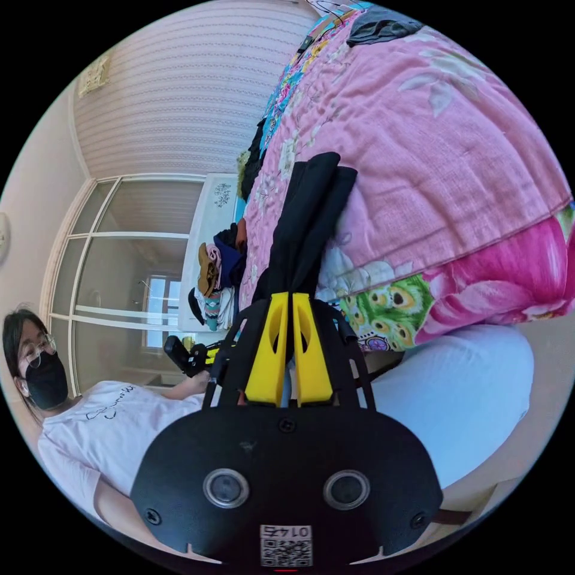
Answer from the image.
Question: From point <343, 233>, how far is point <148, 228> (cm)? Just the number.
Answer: 253.7

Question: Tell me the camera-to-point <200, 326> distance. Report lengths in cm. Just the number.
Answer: 147.4

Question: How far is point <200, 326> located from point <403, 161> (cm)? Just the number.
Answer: 173.4

